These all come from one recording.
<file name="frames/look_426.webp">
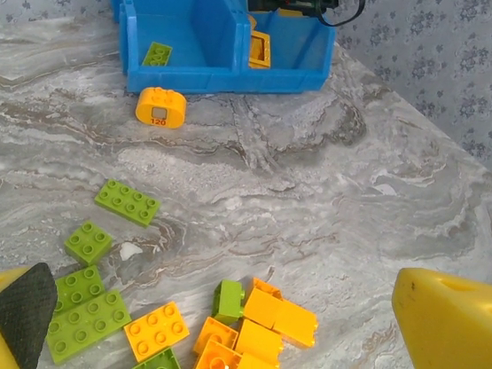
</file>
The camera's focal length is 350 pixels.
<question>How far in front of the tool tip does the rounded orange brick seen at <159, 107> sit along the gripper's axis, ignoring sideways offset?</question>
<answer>13.9 in.</answer>
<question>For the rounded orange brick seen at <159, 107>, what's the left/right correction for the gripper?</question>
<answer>Left by 3.0 in.</answer>
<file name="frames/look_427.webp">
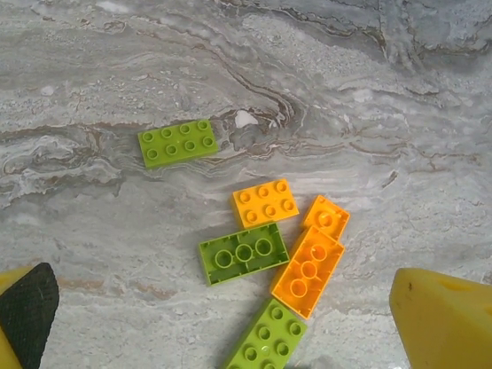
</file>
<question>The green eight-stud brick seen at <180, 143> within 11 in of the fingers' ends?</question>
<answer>Yes.</answer>
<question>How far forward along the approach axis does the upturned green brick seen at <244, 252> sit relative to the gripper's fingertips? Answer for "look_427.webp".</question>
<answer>5.5 in.</answer>
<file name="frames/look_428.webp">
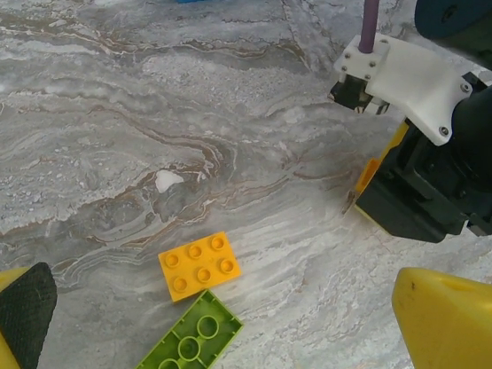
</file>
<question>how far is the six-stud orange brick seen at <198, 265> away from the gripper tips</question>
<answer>5.5 in.</answer>
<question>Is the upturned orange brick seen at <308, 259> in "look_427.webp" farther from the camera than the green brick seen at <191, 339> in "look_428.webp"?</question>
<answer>Yes.</answer>
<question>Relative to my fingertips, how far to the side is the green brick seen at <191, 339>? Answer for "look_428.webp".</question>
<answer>Left by 0.7 in.</answer>
